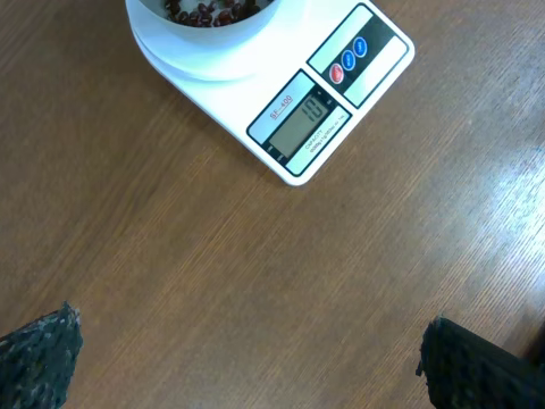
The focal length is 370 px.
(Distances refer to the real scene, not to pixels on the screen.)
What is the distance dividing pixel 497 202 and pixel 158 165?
28.0cm

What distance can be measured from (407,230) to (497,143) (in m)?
0.10

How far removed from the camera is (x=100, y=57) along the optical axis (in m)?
0.31

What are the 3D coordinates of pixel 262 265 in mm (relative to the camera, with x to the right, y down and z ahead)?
(-8, 49, 297)

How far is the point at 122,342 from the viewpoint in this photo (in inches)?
11.39

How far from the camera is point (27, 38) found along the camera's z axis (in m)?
0.31

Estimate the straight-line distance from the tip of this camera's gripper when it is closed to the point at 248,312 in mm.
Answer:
206

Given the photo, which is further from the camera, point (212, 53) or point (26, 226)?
point (26, 226)

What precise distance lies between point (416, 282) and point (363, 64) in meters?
0.18

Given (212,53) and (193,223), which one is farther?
(193,223)

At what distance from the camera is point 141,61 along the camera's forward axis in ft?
1.02

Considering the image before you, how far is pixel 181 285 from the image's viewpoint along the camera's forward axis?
0.29 metres

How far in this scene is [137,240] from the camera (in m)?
0.30

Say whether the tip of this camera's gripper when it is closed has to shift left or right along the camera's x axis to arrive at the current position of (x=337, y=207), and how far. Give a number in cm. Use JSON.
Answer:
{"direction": "right", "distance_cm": 5.8}

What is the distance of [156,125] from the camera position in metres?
0.31

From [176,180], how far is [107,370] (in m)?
0.16

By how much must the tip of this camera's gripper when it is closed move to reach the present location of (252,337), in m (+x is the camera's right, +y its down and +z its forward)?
(-0.011, 0.072, 0.197)

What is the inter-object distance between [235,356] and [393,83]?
258 mm

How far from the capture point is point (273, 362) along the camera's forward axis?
29.0cm

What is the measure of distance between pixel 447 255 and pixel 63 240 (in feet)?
1.03

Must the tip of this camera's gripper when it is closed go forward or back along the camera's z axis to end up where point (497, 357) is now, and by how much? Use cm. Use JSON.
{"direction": "back", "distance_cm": 2.1}

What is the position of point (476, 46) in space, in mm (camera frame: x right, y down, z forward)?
(173, -135, 318)

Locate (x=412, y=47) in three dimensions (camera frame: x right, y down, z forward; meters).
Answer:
(0.113, -0.127, 0.302)

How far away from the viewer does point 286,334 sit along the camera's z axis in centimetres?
29.2

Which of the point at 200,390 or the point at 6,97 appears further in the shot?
the point at 6,97
